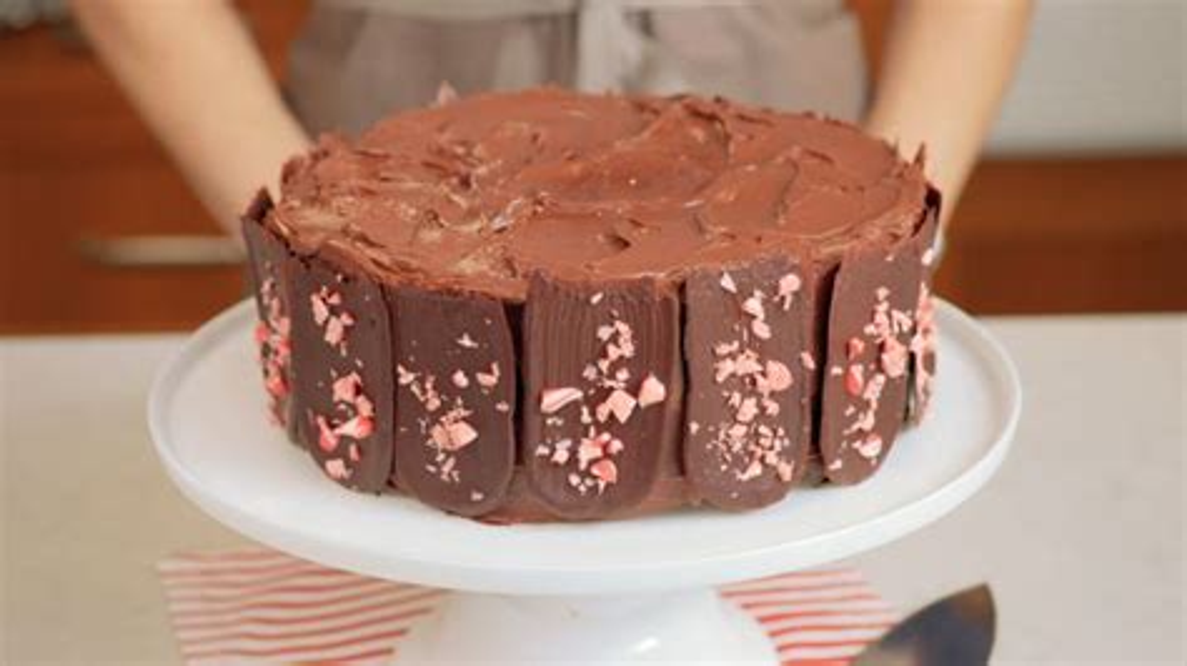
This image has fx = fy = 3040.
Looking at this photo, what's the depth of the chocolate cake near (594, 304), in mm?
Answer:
1026
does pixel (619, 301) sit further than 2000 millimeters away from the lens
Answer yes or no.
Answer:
no
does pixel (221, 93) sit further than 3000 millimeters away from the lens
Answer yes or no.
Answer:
no
